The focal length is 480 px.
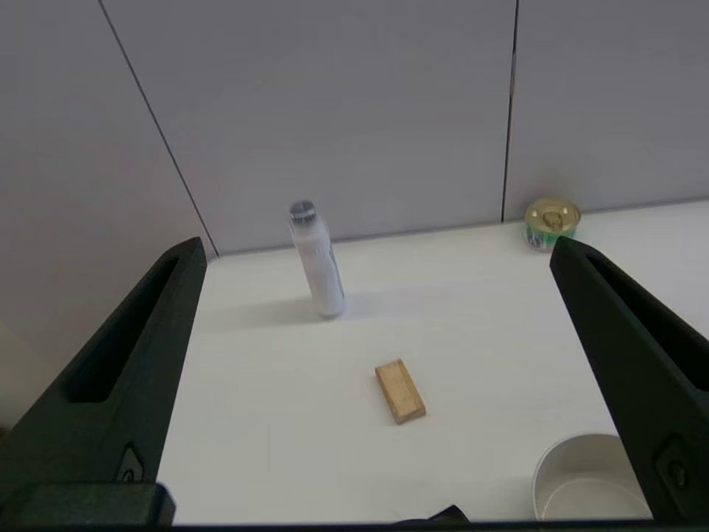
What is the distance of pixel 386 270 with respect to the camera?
2.013 feet

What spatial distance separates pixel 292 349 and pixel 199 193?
23.9cm

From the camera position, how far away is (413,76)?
50.7 centimetres

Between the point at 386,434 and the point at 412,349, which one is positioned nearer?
the point at 386,434

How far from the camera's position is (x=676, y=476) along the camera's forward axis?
78 mm

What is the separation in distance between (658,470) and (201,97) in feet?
1.77

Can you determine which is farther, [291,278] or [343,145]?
[291,278]

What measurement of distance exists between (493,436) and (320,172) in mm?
358

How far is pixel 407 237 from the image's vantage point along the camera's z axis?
654 mm

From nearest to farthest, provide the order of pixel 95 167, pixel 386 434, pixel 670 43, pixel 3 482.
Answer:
pixel 3 482, pixel 386 434, pixel 670 43, pixel 95 167

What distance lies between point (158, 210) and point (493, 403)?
47.7cm

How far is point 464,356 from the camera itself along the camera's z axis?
1.641ft

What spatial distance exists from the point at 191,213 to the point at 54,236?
20.7 cm

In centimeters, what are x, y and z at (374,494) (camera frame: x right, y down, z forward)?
(1.7, 19.9, 41.1)

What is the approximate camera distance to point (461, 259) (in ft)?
1.99

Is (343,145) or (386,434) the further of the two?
(343,145)

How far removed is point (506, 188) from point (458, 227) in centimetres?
8.1

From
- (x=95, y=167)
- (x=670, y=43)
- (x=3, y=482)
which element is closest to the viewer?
(x=3, y=482)

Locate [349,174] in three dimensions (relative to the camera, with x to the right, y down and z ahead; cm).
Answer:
(-0.6, -11.3, 59.5)

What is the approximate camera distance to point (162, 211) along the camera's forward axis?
2.066ft

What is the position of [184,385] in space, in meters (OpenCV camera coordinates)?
(-0.191, 0.134, 0.529)

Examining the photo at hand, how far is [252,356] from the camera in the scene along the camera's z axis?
54.4 centimetres

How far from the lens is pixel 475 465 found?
0.42 m
